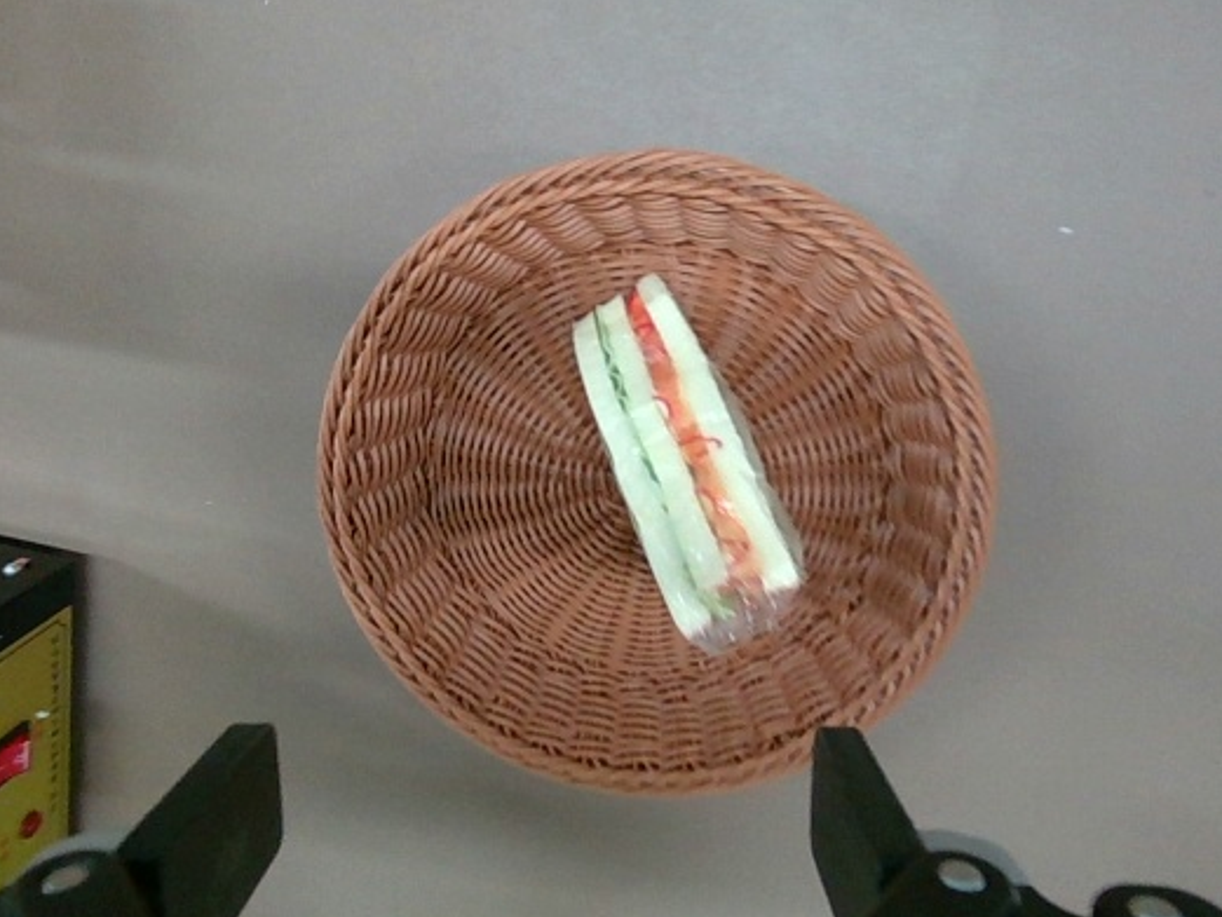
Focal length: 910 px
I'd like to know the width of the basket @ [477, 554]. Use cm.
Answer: 29.0
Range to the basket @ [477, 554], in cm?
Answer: 45.5
